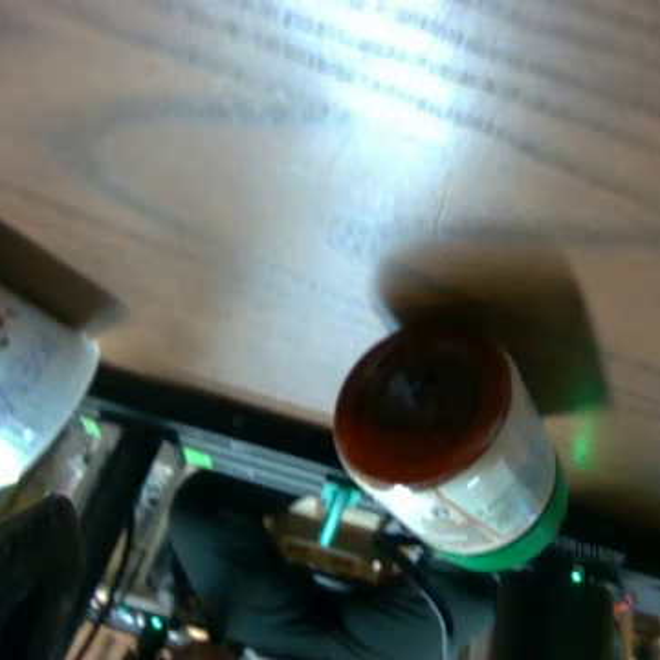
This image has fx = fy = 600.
**you need to point at the green ribbed lid - up or down in your camera picture?**
down

**L/R offset to the green ribbed lid from the tips? No need to be exact. Don't use digits.**
right two inches

